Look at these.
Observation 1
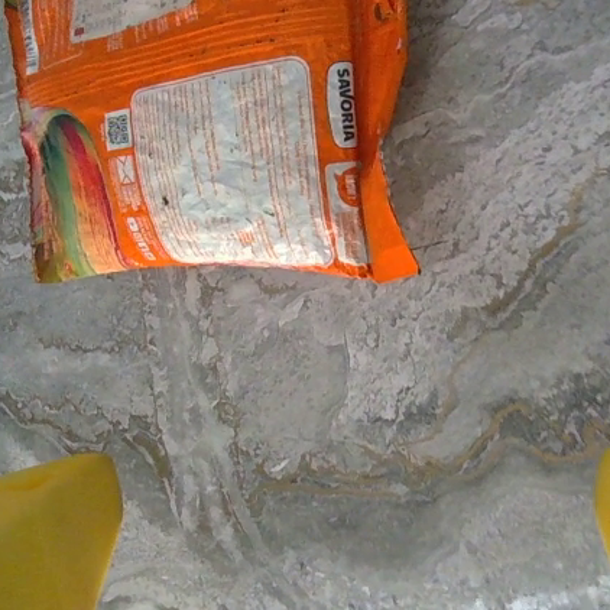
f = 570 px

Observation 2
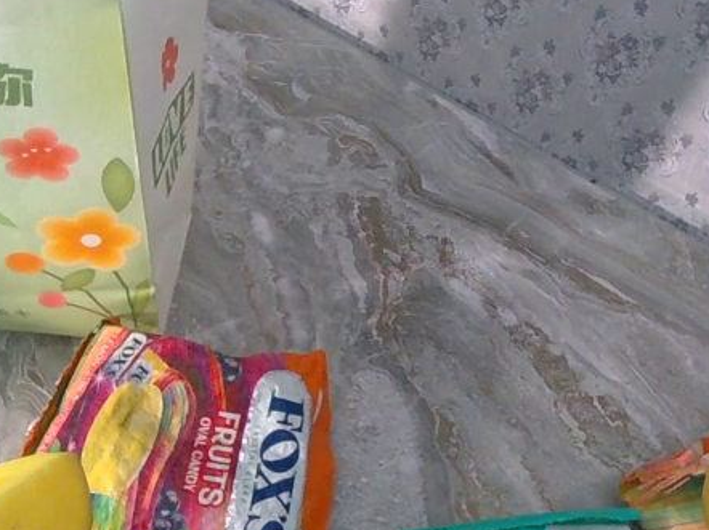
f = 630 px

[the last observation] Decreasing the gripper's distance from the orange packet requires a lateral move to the right.
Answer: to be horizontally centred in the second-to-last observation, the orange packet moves right.
